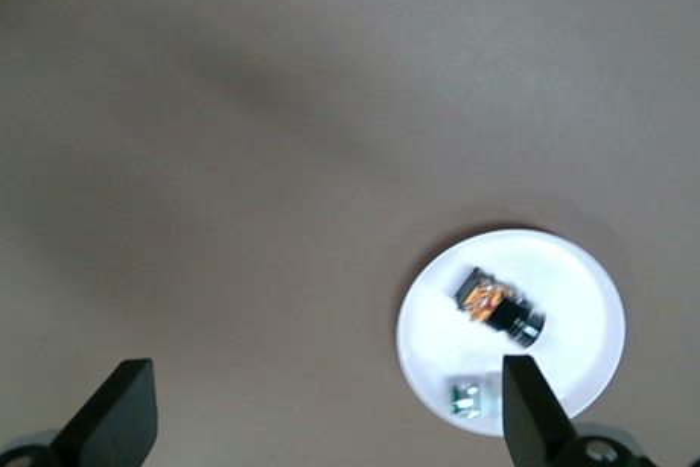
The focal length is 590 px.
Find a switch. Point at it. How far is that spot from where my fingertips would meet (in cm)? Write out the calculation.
Where the fingertips would meet: pixel (328, 367), depth ≈ 16.4 cm
Switch: pixel (467, 400), depth ≈ 49.0 cm
Forward = object depth − fingertip depth = 49.0 − 16.4 = 32.6 cm
Right of the fingertips ≈ 9.5 cm
Down from the fingertips ≈ 14.7 cm
Distance = √(forward² + right² + down²) = √(32.6² + 9.5² + 14.7²) = 37.0 cm
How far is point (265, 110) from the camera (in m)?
0.471
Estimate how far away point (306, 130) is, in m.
0.473
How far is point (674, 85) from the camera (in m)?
0.453
